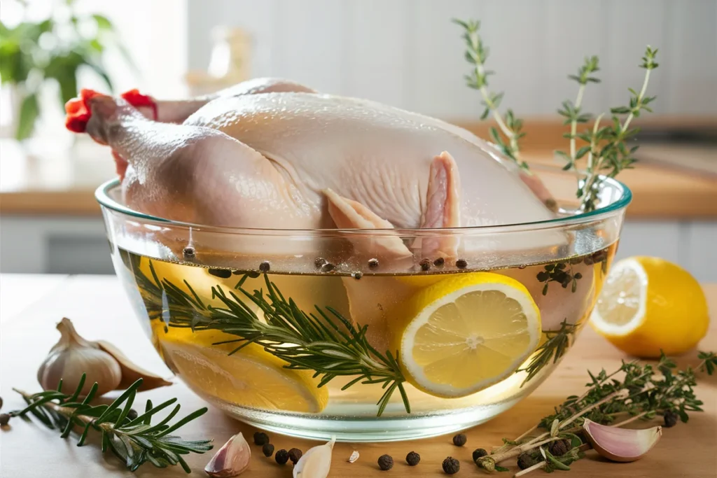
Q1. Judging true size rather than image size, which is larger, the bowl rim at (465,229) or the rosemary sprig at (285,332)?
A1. the bowl rim

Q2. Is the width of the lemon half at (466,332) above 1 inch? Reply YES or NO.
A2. YES

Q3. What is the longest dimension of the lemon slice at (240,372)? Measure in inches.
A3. 3.4 inches

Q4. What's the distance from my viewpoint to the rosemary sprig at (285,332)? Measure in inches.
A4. 22.7 inches

